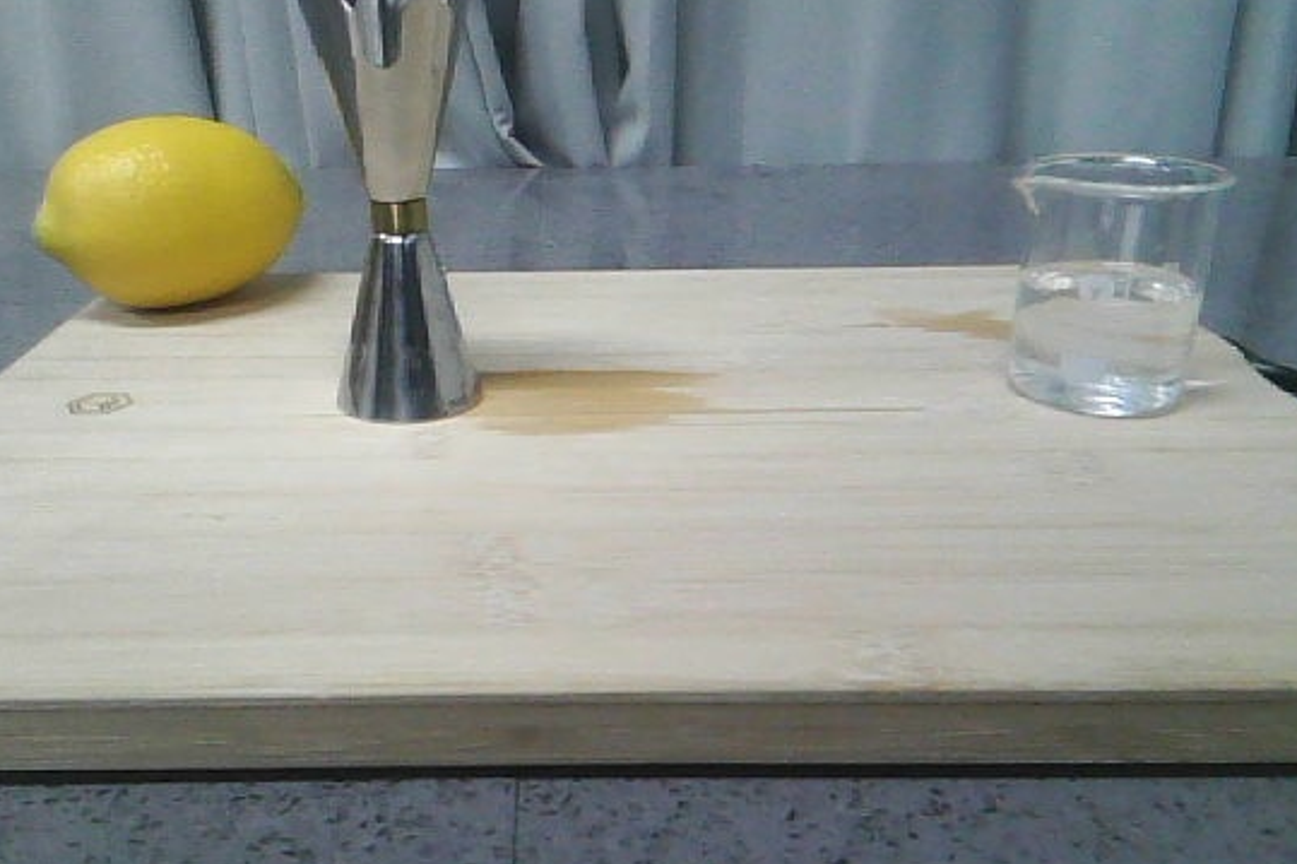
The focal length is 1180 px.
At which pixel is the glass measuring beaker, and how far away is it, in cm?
(1105, 311), 30.0 cm
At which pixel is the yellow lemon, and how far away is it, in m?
(152, 212), 0.377 m
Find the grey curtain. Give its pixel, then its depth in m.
(583, 32), 0.739 m
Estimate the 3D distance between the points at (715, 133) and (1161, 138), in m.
0.280
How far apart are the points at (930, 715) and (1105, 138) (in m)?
0.673
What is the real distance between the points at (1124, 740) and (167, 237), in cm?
30.7
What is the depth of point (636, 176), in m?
0.757
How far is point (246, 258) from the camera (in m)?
0.396
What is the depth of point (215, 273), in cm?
39.1
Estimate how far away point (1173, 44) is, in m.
0.732
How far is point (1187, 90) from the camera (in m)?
0.739
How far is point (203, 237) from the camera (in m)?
0.384
